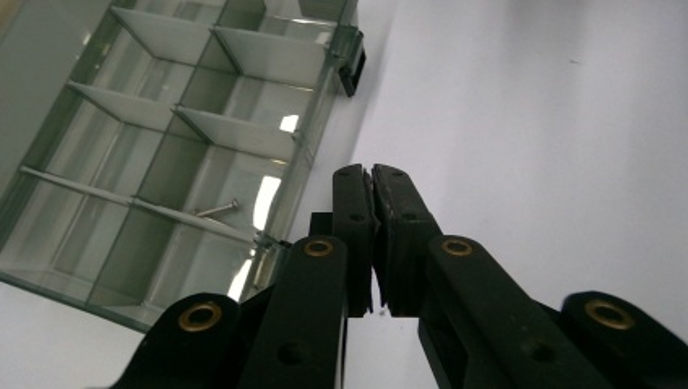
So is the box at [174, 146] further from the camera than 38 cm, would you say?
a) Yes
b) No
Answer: b
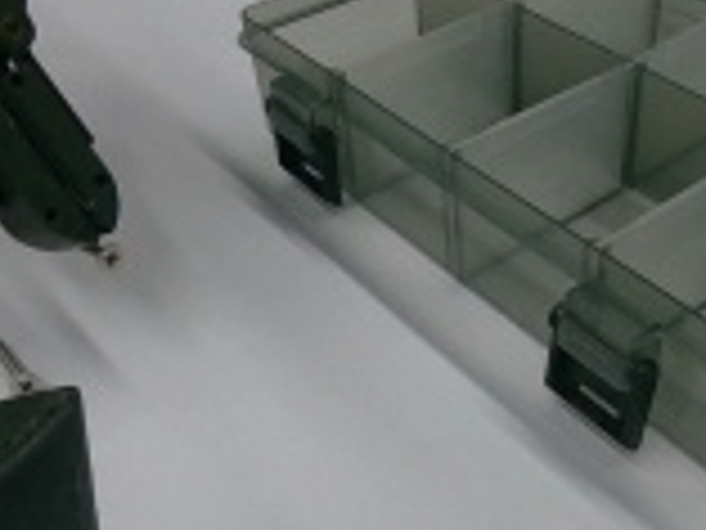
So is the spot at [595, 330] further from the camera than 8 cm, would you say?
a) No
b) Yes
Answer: b
